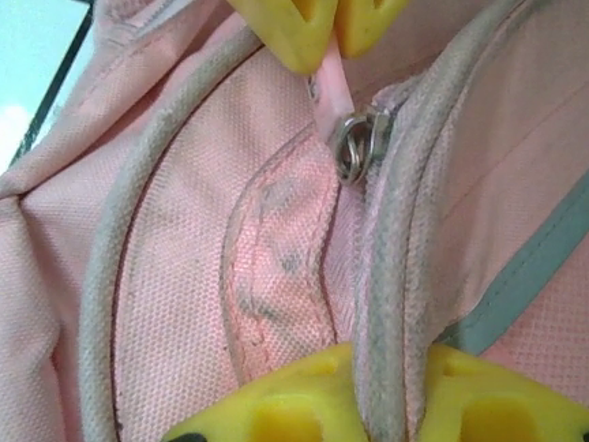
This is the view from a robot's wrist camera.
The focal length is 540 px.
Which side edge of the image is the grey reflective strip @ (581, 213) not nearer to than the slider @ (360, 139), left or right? Left
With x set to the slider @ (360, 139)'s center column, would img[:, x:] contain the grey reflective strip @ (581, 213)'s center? Yes
